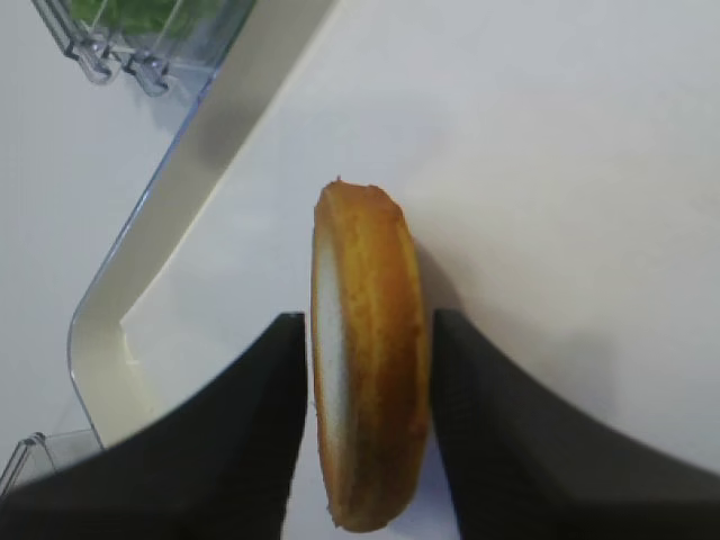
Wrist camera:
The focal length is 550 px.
Which is the more distant of point 14,80 and point 605,394?
Point 14,80

Seen from the camera, which is farther off, point 14,401 or point 228,300?
Point 14,401

Would you say point 529,222 is behind point 444,378, depth-wise, from the camera's view?
Yes

Work out how far point 367,393 is from the camera's viewpoint.
4.6 in

What is the distance between point 14,80 and point 14,401, measured point to point?
8.4 in

Based on this photo, what's the distance between point 605,394 and point 444,378?
3.2 in

